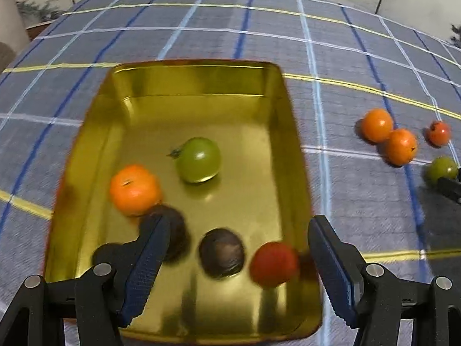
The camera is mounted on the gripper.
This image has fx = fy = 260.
**Question:** Can I get the width of the dark wrinkled fruit at <221, 247>? Answer in meters.
**Answer:** 0.030

**Question:** What's the camera depth reading for the orange at <135, 191>? Answer in meters.
**Answer:** 0.176

**Question:** how far apart the orange at <135, 191> and the dark wrinkled fruit at <221, 247>
Answer in meters.
**Answer:** 0.074

